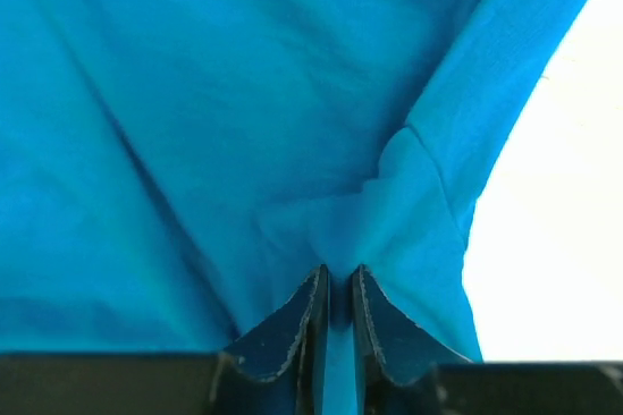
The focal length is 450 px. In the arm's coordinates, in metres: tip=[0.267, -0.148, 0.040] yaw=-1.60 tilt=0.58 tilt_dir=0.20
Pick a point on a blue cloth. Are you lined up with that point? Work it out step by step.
Blue cloth: pixel (209, 123)
Going straight down, the gripper lands at: (341, 268)
Offset right in the image ~ -0.049 m
Offset up in the image ~ 0.049 m
Image right, in the arm's axes = (cos(yaw), sin(yaw)) = (cos(-1.60), sin(-1.60)) = (-0.029, -1.000)
Image up, in the arm's axes = (-sin(yaw), cos(yaw)) = (1.000, -0.029)
Move = offset right * image right + offset up * image up = -0.049 * (-0.029, -1.000) + 0.049 * (1.000, -0.029) = (0.050, 0.048) m
Target = tip + move = (0.267, -0.148) + (0.050, 0.048) = (0.317, -0.100) m
Distance to move = sqrt(0.050**2 + 0.048**2) = 0.069 m
Lined up (within 0.02 m)? 0.069 >= 0.02, so no
